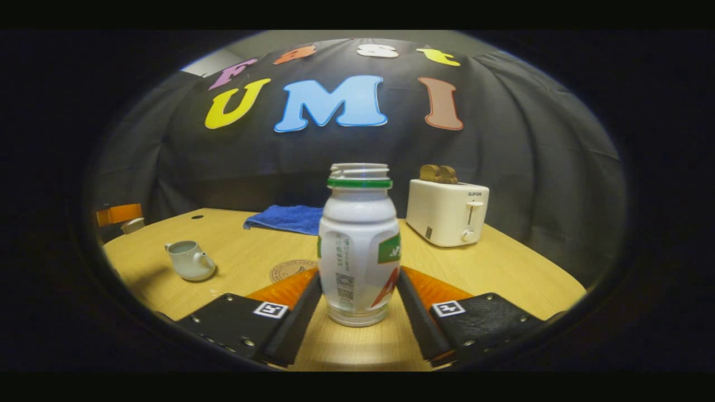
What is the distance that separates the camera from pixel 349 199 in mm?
102

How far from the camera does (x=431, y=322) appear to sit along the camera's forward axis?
0.221 ft

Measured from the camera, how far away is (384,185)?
10.2 centimetres

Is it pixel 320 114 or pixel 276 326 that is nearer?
pixel 276 326

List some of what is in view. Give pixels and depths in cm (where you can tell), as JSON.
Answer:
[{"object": "white plastic water bottle", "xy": [358, 245]}, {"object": "pale wooden table", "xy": [503, 273], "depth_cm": 20.7}]

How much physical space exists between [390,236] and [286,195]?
0.574 m

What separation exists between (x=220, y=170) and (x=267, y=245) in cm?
56.8

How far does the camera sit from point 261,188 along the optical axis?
61.4cm

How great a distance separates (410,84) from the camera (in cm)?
42.5

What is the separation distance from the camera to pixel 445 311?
7.0cm

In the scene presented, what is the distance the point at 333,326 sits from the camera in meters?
0.144

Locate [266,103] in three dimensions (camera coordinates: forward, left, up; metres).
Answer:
(0.507, 0.329, 0.494)

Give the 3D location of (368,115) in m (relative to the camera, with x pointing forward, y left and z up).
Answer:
(0.478, -0.048, 0.354)

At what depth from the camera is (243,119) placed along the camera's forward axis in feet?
1.757

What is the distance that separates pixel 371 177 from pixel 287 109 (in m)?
0.620

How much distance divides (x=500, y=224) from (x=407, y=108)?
59.4 centimetres

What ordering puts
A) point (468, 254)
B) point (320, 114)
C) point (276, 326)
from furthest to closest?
point (320, 114) > point (468, 254) > point (276, 326)

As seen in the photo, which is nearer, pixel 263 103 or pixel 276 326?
pixel 276 326
